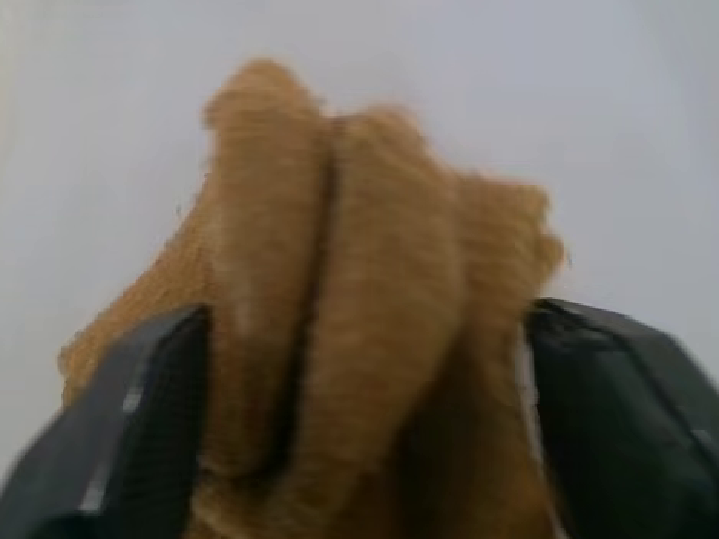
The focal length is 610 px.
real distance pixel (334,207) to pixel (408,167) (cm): 1.2
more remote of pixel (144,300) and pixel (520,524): pixel (144,300)
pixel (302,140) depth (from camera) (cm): 9.3
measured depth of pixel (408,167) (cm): 9.0
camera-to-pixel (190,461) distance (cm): 8.2
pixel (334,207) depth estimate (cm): 9.0
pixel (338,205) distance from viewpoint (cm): 9.0
